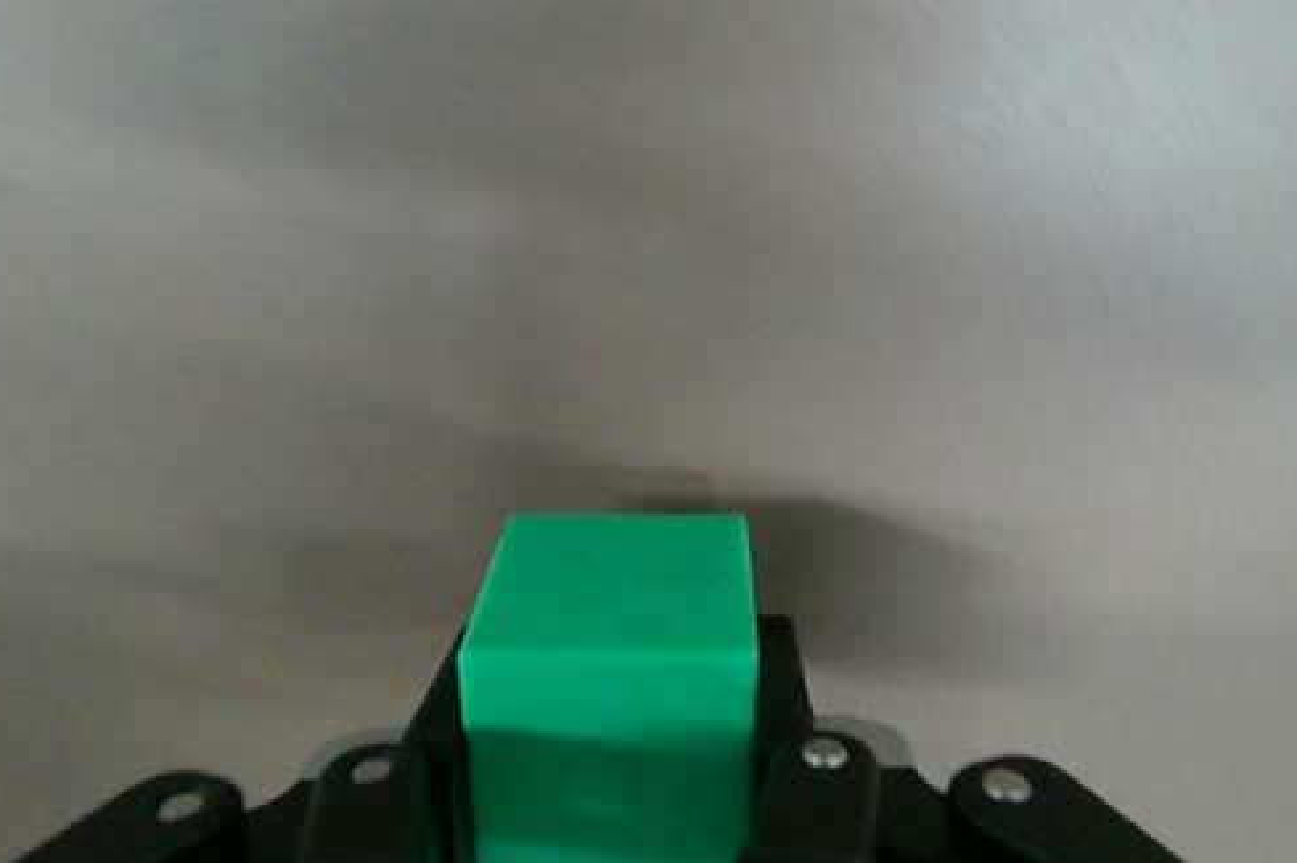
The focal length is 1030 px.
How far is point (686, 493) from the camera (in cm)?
17.0
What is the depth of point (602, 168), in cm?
15.8
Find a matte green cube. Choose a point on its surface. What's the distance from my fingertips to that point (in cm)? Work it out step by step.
Where the fingertips would meet: pixel (624, 673), depth ≈ 16.4 cm
Matte green cube: pixel (612, 731), depth ≈ 12.2 cm
Forward = object depth - fingertip depth = 12.2 - 16.4 = -4.2 cm
Right of the fingertips ≈ 0.1 cm
Down from the fingertips ≈ -0.8 cm
Straight-line distance = √(forward² + right² + down²) = √((-4.2)² + 0.1² + (-0.8)²) = 4.3 cm
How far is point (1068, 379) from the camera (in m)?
0.159
